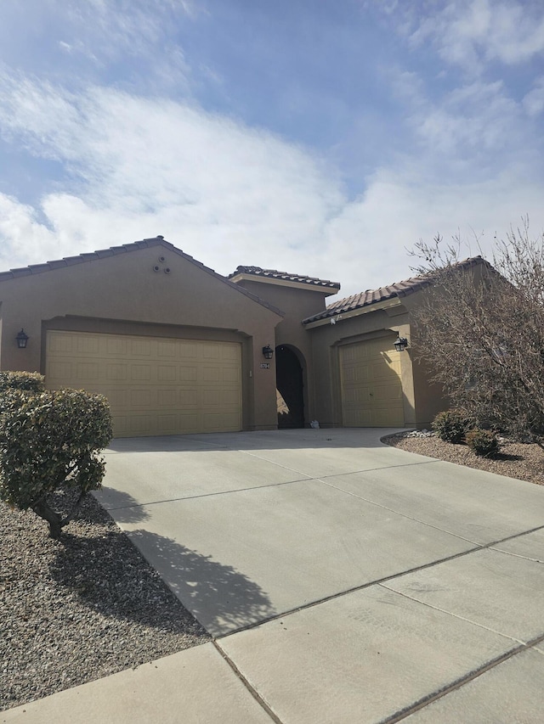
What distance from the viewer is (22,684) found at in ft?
8.51

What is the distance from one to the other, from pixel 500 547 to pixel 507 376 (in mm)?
4160

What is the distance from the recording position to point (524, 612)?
11.5 feet

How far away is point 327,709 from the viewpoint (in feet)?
7.98

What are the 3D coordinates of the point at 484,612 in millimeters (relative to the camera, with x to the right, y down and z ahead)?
(1559, 1835, 3502)

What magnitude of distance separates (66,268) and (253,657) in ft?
32.8

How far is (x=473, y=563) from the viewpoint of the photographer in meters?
4.40

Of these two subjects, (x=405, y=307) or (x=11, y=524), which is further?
(x=405, y=307)

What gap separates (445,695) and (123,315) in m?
10.5

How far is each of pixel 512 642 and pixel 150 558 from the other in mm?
2759

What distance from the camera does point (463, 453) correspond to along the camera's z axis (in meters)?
8.88

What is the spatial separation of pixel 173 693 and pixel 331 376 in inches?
529

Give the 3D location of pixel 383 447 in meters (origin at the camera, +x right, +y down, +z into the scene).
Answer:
(2.27, 1.74, 9.71)

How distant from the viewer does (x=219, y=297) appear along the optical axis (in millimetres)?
13125

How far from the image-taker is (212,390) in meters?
13.0

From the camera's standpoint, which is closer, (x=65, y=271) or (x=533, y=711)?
(x=533, y=711)

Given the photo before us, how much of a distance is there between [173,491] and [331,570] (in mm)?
2516

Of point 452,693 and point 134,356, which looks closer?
point 452,693

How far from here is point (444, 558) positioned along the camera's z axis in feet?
14.7

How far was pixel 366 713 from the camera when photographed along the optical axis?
94.7 inches

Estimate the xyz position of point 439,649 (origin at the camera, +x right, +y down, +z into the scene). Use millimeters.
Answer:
(1049, 1801, 2990)

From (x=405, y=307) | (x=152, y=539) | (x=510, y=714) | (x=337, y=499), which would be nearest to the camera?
(x=510, y=714)

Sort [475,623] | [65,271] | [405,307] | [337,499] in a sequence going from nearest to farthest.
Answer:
[475,623], [337,499], [65,271], [405,307]
